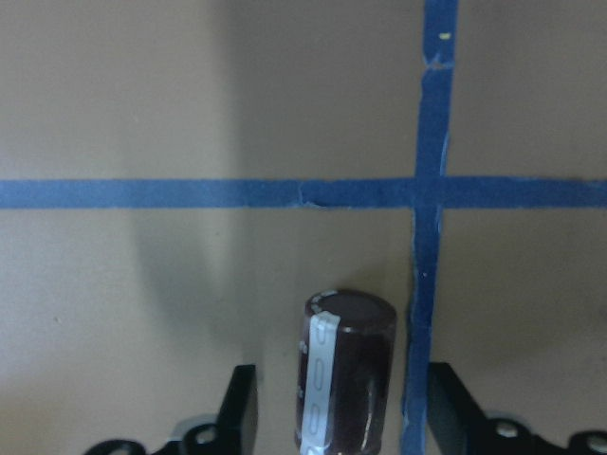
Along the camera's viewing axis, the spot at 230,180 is 6 inches out.
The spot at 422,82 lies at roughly 5 inches from the camera.
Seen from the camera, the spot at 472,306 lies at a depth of 6 inches.
